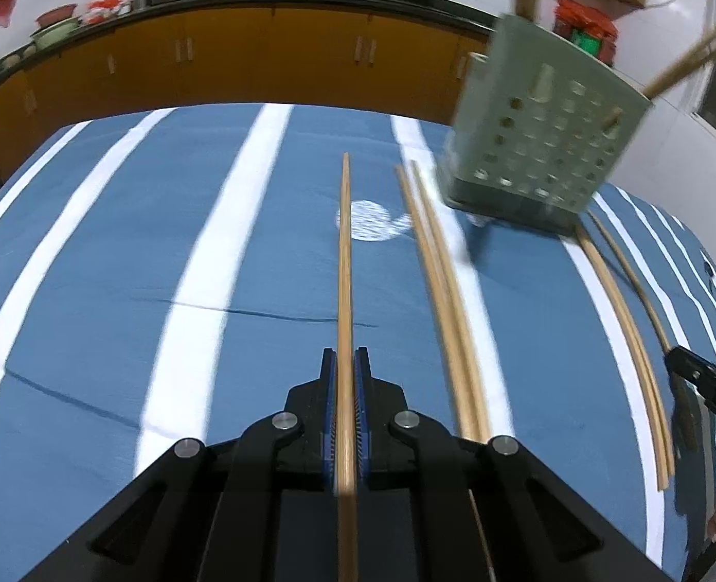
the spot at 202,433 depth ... 10.4 centimeters
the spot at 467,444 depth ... 7.5 centimeters
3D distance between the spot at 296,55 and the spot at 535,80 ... 124.3 centimeters
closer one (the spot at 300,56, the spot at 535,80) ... the spot at 535,80
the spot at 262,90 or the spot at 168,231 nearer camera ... the spot at 168,231
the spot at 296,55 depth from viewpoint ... 100.2 centimeters
